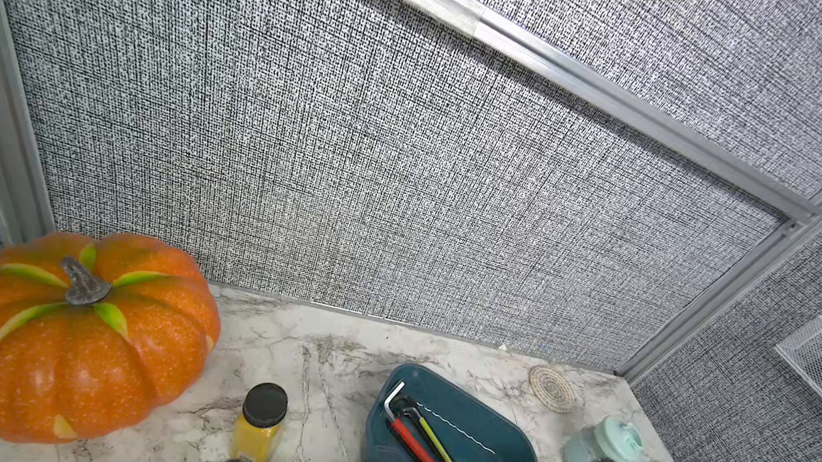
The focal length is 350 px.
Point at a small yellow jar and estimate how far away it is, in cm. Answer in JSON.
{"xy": [264, 409], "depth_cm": 35.8}
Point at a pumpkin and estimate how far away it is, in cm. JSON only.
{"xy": [69, 337], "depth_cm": 30.8}
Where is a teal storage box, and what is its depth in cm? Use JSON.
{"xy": [486, 444], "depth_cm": 55.0}
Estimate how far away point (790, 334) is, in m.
0.64
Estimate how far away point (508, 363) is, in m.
0.72
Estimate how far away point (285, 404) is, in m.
0.37
